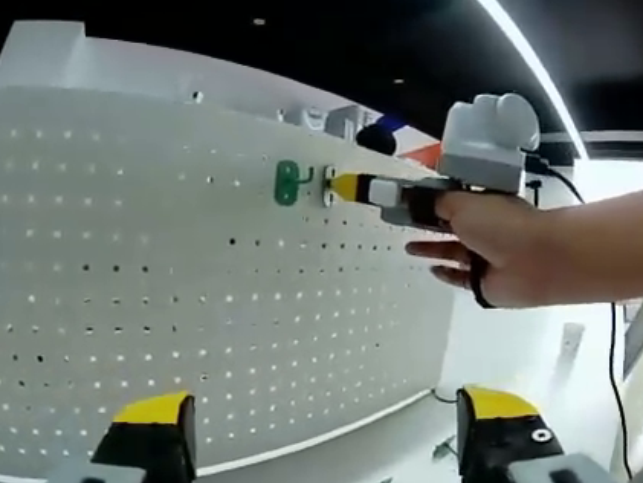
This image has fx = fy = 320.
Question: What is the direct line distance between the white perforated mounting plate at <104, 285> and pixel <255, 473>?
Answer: roughly 25.6 centimetres

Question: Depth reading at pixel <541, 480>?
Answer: It's about 4.4 centimetres away.

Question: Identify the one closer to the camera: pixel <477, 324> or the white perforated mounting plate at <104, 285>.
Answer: I'd say the white perforated mounting plate at <104, 285>.

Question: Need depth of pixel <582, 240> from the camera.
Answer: That's 14.5 centimetres.

